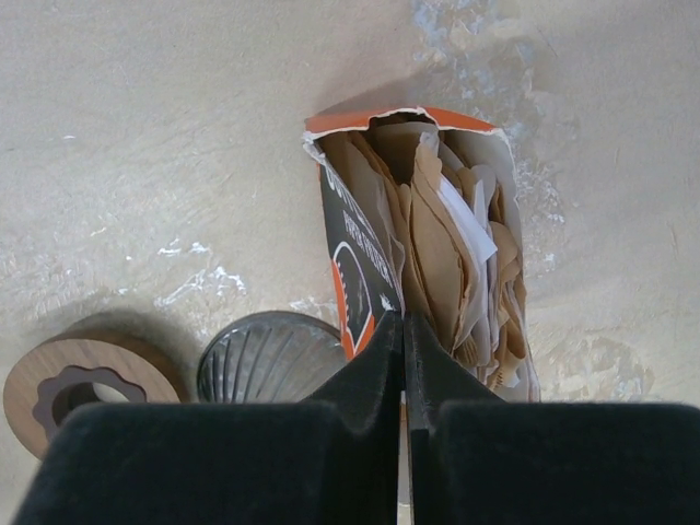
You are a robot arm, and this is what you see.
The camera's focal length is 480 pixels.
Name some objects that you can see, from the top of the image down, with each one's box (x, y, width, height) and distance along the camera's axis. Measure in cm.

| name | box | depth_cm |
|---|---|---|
| brown paper coffee filter | [412, 144, 68, 205] | 12.7 |
| brown paper coffee filter | [410, 182, 54, 167] | 12.8 |
| brown paper coffee filter | [490, 221, 32, 63] | 13.8 |
| brown paper coffee filter | [502, 300, 25, 60] | 14.6 |
| clear ribbed glass | [197, 312, 150, 92] | 29.1 |
| round wooden ring | [3, 331, 185, 128] | 26.2 |

